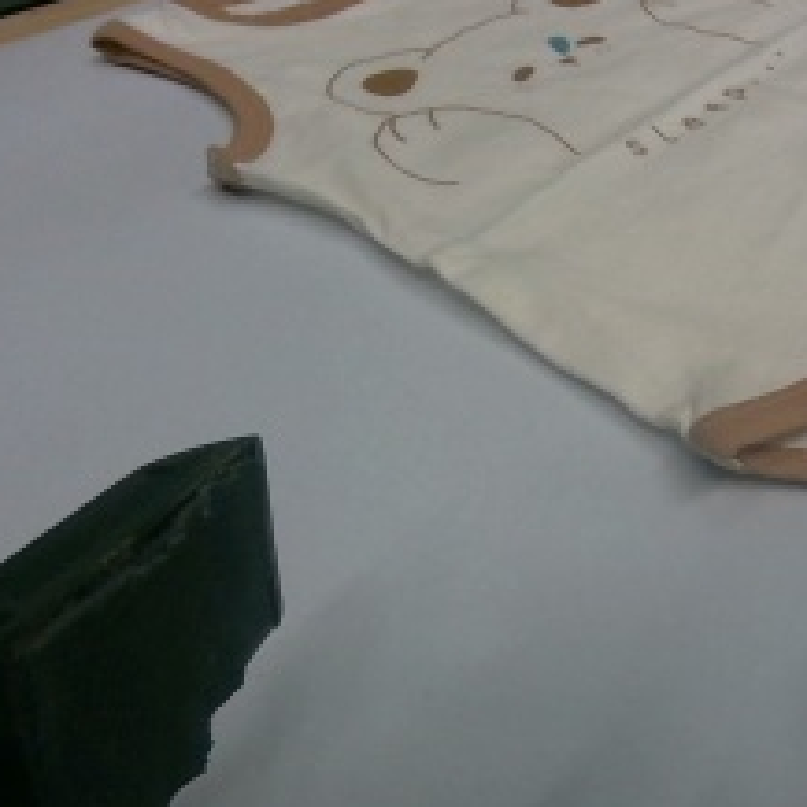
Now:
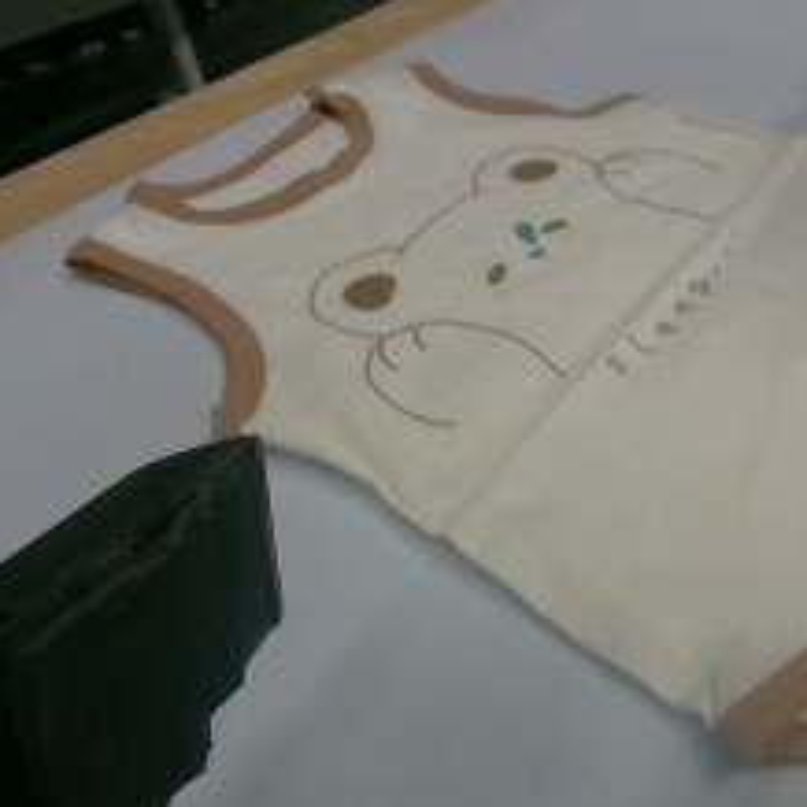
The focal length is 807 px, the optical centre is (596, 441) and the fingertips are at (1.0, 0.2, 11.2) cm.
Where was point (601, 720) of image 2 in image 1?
[569, 429]
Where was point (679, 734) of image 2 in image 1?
[654, 450]
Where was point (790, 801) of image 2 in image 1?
[769, 517]
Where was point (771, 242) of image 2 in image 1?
out of view
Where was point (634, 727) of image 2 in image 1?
[607, 441]
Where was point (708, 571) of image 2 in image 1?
[706, 312]
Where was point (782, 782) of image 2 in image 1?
[763, 501]
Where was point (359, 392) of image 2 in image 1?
[363, 154]
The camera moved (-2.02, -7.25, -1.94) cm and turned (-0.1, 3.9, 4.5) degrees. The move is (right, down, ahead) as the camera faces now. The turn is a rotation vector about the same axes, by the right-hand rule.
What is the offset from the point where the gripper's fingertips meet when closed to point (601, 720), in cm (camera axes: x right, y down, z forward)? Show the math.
In image 1: (569, 429)
Lens distortion: small
Corrected for the turn = (569, 429) rotated by (0.1, -3.9, -4.5) degrees = (513, 432)
Disparity in y = 432 - 720 = -288 px
Pixels from centre = 432 - 441 = -9 px
Depth = (focal length * move down - pixels from centre * move ahead) / disparity = (807 * (-7.25) - (-9) * (-1.94)) / (-288) = (-5850.75 - 17.46) / (-288) = -5868.21 / (-288) = 20.4 cm
Right of the camera = (x - centre x) * depth / focal length = (601 - 596) * 20.4 / 807 = 0.1 cm
Down from the camera = (y - centre y) * depth / focal length = (720 - 441) * 20.4 / 807 = 7.1 cm
From the fingertips = (right, down, depth) - fingertips = (0.1, 7.1, 20.4) - (1.0, 0.2, 11.2) = (-0.9, 6.9, 9.2) cm
Between the fingers? no
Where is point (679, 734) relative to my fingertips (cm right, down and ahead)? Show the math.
In image 1: (654, 450)
Lens distortion: small
Corrected for the turn = (654, 450) rotated by (0.1, -3.9, -4.5) degrees = (599, 446)
Disparity in y = 446 - 734 = -288 px
Pixels from centre = 446 - 441 = 5 px
Depth = (focal length * move down - pixels from centre * move ahead) / disparity = (807 * (-7.25) - 5 * (-1.94)) / (-288) = (-5850.75 - (-9.7)) / (-288) = -5841.05 / (-288) = 20.3 cm
Right of the camera = (x - centre x) * depth / focal length = (679 - 596) * 20.3 / 807 = 2.1 cm
Down from the camera = (y - centre y) * depth / focal length = (734 - 441) * 20.3 / 807 = 7.4 cm
From the fingertips = (right, down, depth) - fingertips = (2.1, 7.4, 20.3) - (1.0, 0.2, 11.2) = (1.1, 7.2, 9.1) cm
Between the fingers? no
